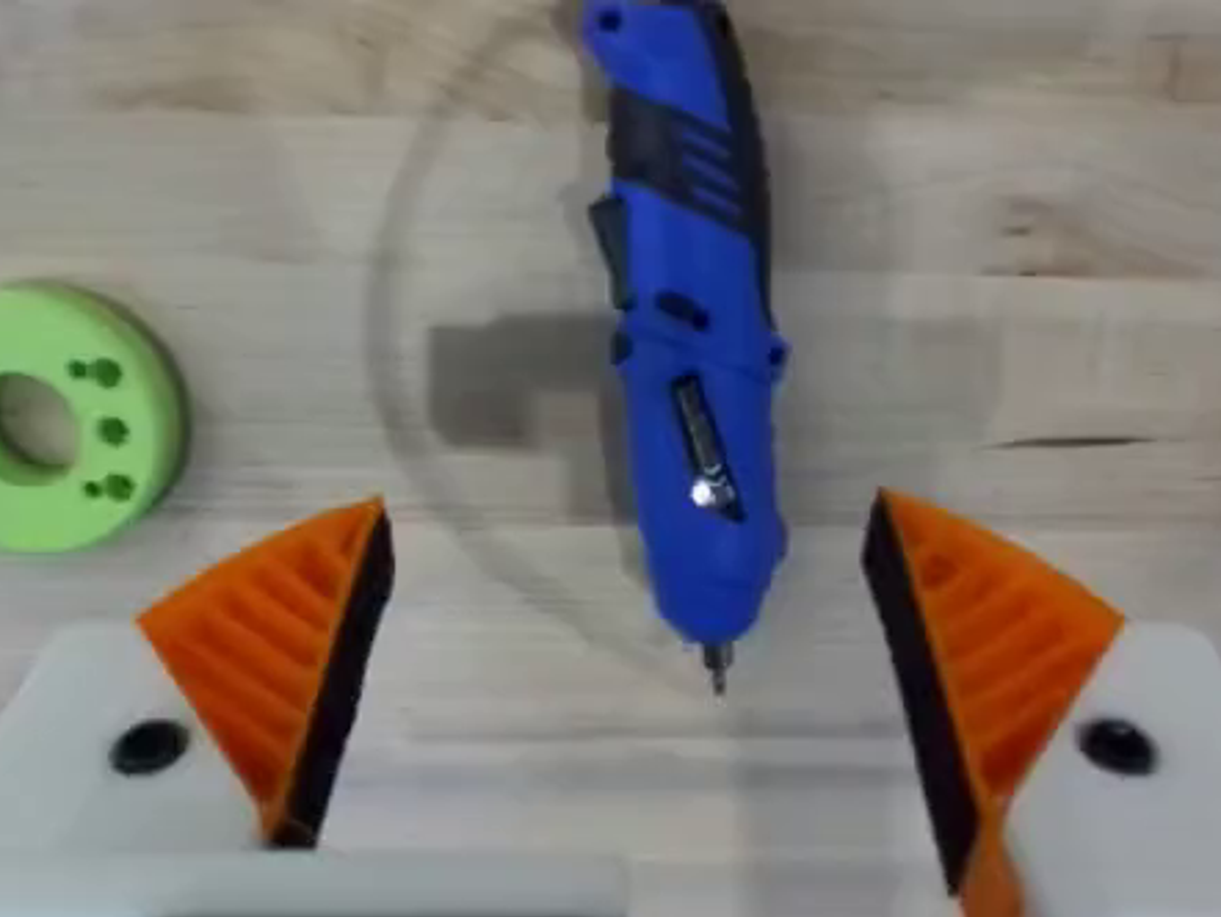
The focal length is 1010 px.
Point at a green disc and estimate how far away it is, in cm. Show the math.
Pixel: (45, 332)
Edges: (33, 285), (33, 551)
Span in pixels = 551 - 285 = 266 px
True span: about 8.8 cm
Depth = focal length * true span / span in pixels = 1010 * 8.8 / 266 = 33.4 cm
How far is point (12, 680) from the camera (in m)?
0.374
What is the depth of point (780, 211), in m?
0.336
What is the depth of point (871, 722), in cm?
39.7
